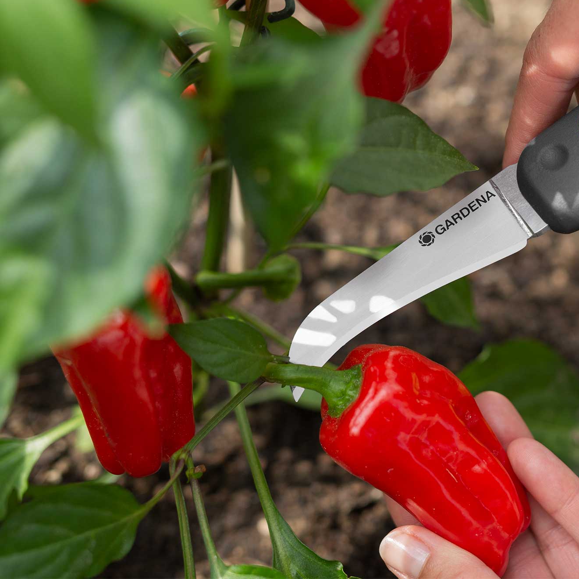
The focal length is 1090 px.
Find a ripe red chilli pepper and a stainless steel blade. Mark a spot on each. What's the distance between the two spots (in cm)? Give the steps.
Ripe red chilli pepper: at (418, 445), depth ≈ 33.3 cm
Stainless steel blade: at (420, 266), depth ≈ 33.7 cm
Difference in the image plane ≈ 5.5 cm
Depth difference = 33.7 - 33.3 = 0.4 cm
Straight-line distance = √(difference in the image plane² + depth difference²) = √(5.5² + 0.4²) = 5.5 cm
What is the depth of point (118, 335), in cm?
30.8
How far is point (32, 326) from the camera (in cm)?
20.8
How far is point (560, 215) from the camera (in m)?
0.34
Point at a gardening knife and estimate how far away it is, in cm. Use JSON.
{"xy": [525, 194], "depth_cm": 33.9}
